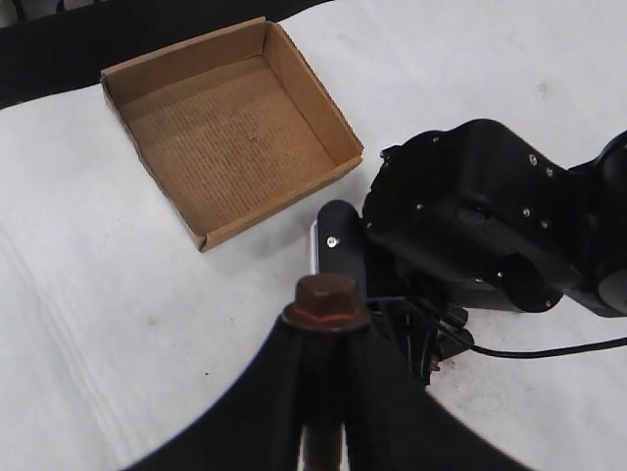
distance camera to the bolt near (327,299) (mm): 105
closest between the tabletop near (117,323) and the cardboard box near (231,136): tabletop
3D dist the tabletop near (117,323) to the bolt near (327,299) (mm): 284
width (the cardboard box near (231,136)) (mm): 164
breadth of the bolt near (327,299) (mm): 16
